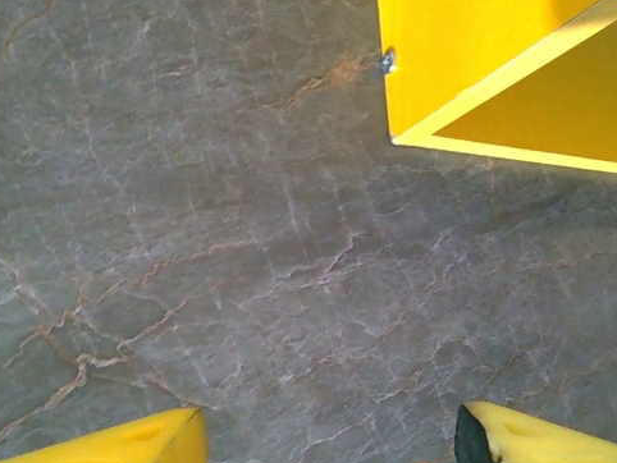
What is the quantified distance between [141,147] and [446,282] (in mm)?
135

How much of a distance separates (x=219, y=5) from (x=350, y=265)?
11.5 centimetres

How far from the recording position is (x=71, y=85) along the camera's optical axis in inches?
6.80

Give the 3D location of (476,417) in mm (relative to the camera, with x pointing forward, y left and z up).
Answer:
(80, -28, -30)

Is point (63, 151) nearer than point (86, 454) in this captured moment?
No

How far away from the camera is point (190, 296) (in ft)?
0.569

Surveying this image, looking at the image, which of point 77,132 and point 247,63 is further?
point 247,63

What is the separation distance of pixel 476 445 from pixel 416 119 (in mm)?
151

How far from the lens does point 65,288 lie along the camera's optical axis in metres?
0.159

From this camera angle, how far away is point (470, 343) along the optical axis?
217mm

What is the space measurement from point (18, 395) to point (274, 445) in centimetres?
8.2

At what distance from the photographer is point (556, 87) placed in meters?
0.257

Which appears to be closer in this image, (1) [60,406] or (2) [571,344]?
(1) [60,406]

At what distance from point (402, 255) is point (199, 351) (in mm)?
92

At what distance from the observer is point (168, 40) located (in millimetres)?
190

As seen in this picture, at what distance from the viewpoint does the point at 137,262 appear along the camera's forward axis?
6.66 inches

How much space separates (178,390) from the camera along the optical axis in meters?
0.166

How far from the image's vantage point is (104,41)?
0.180 metres

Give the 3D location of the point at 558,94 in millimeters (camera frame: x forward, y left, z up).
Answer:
(257, -130, 71)

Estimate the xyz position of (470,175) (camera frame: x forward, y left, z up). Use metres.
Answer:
(0.237, -0.077, 0.026)

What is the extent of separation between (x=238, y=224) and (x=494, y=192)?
0.424ft

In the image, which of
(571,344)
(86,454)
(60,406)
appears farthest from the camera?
(571,344)

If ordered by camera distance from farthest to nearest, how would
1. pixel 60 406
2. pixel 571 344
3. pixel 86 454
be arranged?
1. pixel 571 344
2. pixel 60 406
3. pixel 86 454
